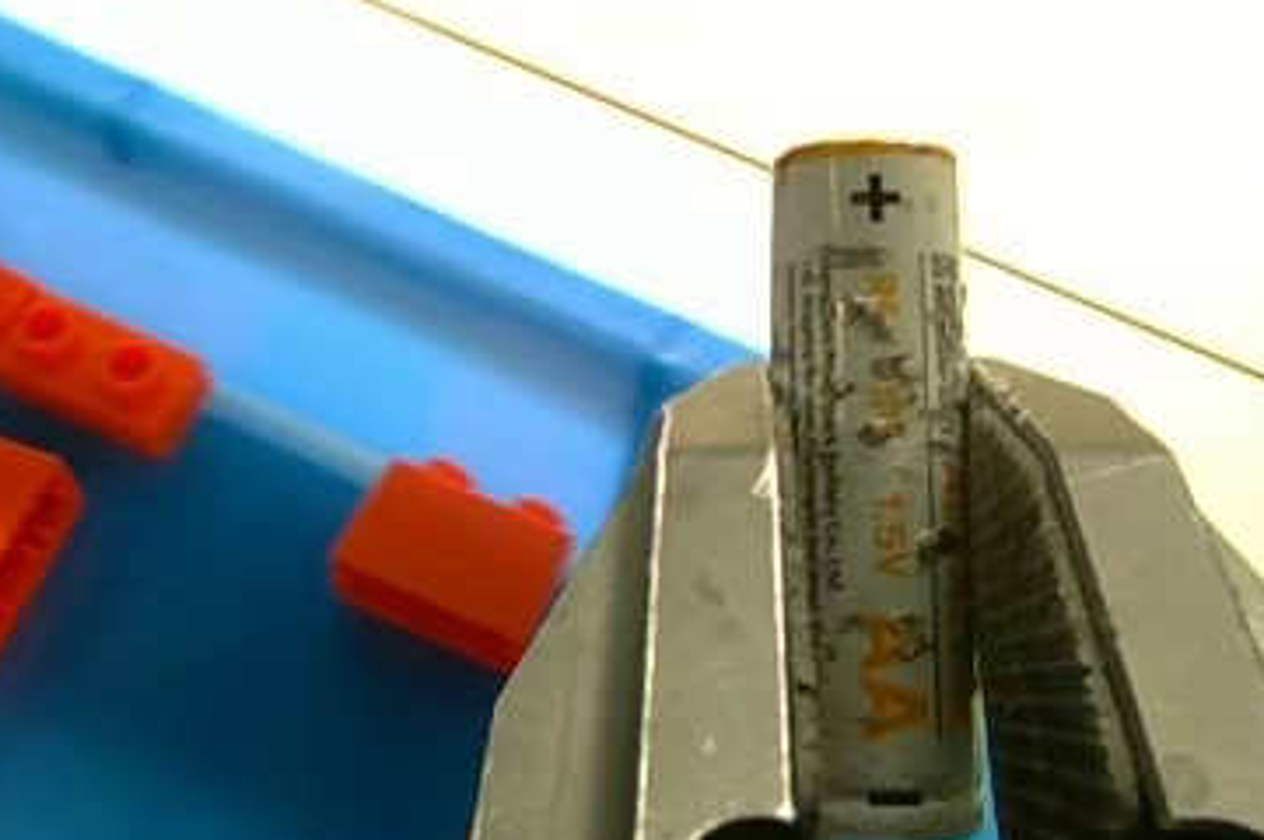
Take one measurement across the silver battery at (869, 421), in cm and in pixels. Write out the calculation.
Actual size ~ 4.7 cm
Endpoints: (860, 141), (884, 837)
Size in pixels = sqrt((884 - 860)**2 + (837 - 141)**2) = 696 px
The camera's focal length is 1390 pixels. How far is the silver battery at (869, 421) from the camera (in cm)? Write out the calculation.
Distance = focal length * actual size / size in pixels = 1390 * 4.7 / 696 = 9.4 cm
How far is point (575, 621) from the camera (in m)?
0.07
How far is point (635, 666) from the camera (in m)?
0.07
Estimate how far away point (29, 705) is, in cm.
19.5
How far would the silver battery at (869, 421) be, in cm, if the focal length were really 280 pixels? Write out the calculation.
Distance = focal length * actual size / size in pixels = 280 * 4.7 / 696 = 1.9 cm
